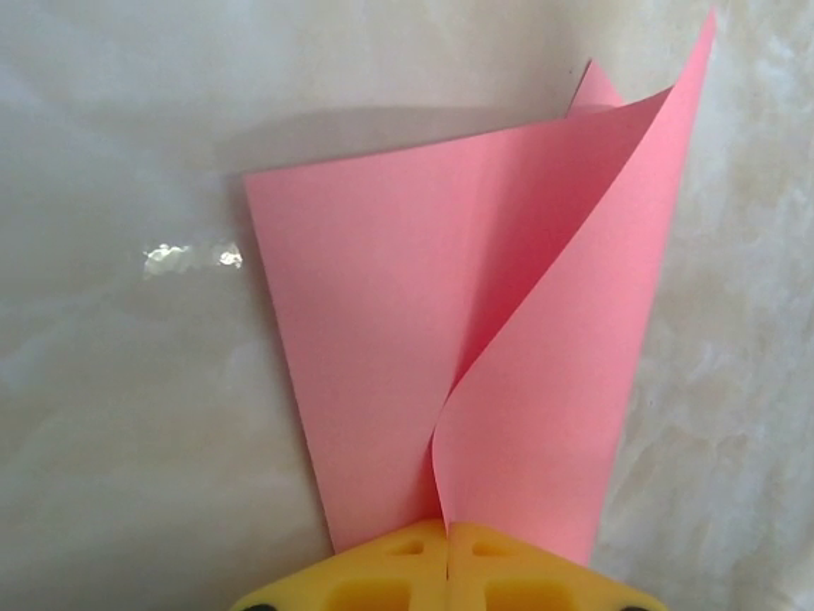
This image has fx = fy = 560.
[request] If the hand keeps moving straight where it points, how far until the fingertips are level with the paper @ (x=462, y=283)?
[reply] The paper @ (x=462, y=283) is 0.8 cm ahead.
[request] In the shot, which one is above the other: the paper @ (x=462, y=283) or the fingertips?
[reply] In the shot, the paper @ (x=462, y=283) is above the fingertips.
